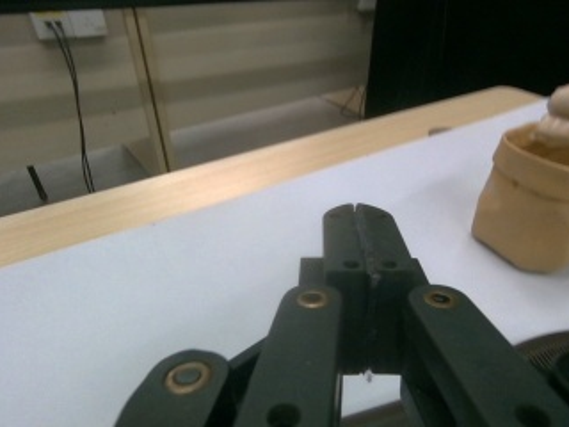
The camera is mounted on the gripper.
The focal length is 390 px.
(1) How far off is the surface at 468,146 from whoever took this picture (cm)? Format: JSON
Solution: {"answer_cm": 37.7}
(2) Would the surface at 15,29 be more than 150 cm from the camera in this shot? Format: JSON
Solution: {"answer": false}
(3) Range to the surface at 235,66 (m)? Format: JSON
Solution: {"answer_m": 1.413}
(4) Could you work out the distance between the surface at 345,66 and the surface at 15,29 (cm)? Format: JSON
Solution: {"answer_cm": 116.1}
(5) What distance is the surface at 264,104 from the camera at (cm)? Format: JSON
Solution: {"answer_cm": 155.3}
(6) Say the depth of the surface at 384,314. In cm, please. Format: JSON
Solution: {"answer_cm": 7.7}
